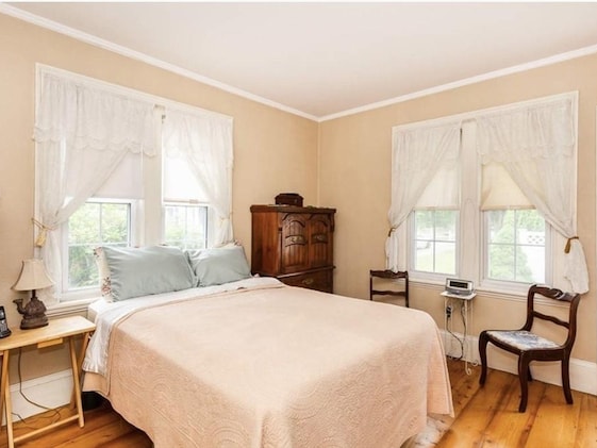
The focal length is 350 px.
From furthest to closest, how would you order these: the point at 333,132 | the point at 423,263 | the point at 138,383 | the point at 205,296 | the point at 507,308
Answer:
the point at 333,132 → the point at 423,263 → the point at 507,308 → the point at 205,296 → the point at 138,383

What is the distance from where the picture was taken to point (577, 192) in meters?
2.74

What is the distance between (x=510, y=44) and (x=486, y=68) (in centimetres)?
44

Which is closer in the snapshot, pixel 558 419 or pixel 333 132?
pixel 558 419

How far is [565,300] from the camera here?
2.70 meters

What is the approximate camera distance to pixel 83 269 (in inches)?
107

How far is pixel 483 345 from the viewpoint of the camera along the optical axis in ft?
9.44

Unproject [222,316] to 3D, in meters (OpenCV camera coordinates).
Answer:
(-0.47, 0.57, 2.16)

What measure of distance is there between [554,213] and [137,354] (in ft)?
10.5

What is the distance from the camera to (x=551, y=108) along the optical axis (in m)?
2.83

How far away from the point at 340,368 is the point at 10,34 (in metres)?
2.93

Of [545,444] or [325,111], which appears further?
[325,111]

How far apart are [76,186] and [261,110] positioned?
6.72 feet

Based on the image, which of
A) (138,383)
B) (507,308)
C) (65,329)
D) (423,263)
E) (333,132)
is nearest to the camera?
(138,383)

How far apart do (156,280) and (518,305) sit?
3.06 m

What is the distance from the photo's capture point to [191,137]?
3.25 metres

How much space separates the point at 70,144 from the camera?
2573 mm

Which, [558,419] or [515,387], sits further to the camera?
[515,387]

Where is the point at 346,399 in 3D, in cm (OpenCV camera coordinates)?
(20, 74, 146)

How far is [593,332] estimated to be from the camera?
2690 mm

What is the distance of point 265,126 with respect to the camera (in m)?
3.95

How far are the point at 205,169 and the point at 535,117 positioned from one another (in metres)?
2.96

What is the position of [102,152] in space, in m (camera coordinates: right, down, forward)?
(-1.52, -0.55, 2.73)
